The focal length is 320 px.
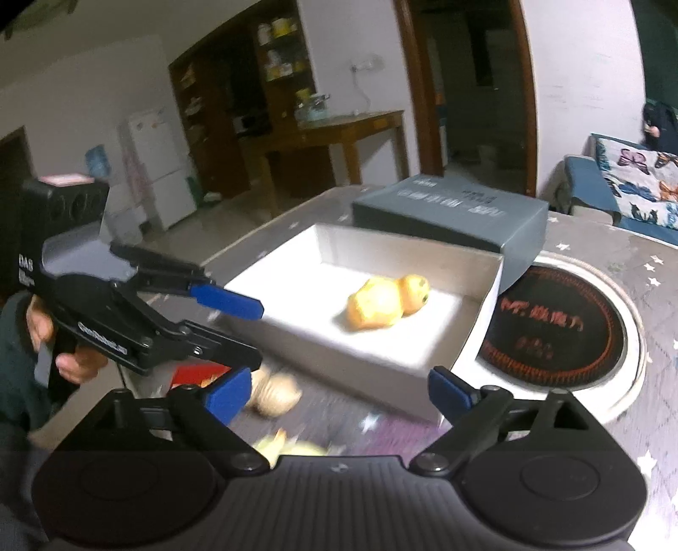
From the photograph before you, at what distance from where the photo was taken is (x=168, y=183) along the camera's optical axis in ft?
10.101

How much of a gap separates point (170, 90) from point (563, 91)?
4.254 metres

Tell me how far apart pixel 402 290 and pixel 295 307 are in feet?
0.500

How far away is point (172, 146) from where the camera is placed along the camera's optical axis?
299.2 cm

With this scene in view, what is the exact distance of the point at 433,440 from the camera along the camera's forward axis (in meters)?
0.231

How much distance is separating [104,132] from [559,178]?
448.9 centimetres

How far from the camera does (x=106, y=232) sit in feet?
9.951

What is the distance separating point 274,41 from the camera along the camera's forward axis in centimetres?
209.8

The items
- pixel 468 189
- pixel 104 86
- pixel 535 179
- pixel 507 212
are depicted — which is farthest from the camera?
pixel 104 86

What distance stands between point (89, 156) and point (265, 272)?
12.664ft

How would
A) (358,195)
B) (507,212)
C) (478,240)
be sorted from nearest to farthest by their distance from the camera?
(478,240) → (507,212) → (358,195)

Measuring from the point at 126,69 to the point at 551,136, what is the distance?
4.431 m

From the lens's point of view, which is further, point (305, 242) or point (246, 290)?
point (305, 242)

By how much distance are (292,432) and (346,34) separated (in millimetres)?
2535

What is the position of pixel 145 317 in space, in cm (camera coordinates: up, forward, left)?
(-1.4, 17.9, 12.5)

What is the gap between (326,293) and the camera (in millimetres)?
425

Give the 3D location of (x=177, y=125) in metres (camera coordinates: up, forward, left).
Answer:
(2.222, 3.299, 2.082)

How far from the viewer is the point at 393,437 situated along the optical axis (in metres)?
0.240

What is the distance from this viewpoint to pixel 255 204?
3200 mm

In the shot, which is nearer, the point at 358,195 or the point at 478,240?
the point at 478,240

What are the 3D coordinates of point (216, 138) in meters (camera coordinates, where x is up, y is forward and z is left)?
(1.908, 3.293, 1.469)

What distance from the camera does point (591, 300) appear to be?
310 mm
